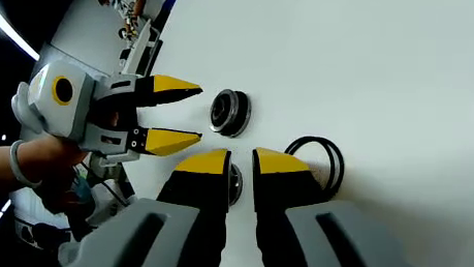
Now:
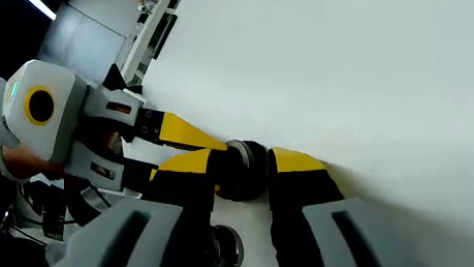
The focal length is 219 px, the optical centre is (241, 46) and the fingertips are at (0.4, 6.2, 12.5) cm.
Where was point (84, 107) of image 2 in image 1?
[93, 94]
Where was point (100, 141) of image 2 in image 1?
[107, 120]
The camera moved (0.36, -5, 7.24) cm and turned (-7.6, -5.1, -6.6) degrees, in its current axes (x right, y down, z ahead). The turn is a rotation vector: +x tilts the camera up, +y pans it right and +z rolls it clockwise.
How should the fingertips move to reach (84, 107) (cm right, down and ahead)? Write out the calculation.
Same point in image 1: (93, 94)
Lens distortion: too large to triangulate
Depth ~ 13.9 cm
Right of the camera ~ -12.8 cm
Down from the camera ~ 4.9 cm
Offset = (right, down, depth) - fingertips = (-12.8, 4.9, 13.9) - (0.4, 6.2, 12.5) = (-13.2, -1.3, 1.4) cm
Between the fingers? no
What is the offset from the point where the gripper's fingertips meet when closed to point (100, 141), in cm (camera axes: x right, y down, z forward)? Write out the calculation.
Same point in image 1: (107, 120)
Lens distortion: too large to triangulate
Depth ~ 14.6 cm
Right of the camera ~ -12.0 cm
Down from the camera ~ 8.0 cm
Offset = (right, down, depth) - fingertips = (-12.0, 8.0, 14.6) - (0.4, 6.2, 12.5) = (-12.4, 1.8, 2.1) cm
Between the fingers? no
